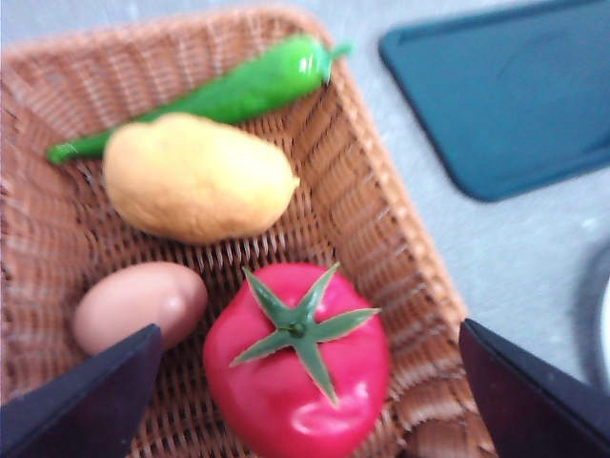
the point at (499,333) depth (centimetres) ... 25.7
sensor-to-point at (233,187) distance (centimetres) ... 20.7
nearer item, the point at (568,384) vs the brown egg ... point at (568,384)
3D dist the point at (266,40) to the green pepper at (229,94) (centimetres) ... 4.8
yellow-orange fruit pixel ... (196,176)
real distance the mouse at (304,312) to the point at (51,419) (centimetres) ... Not found.
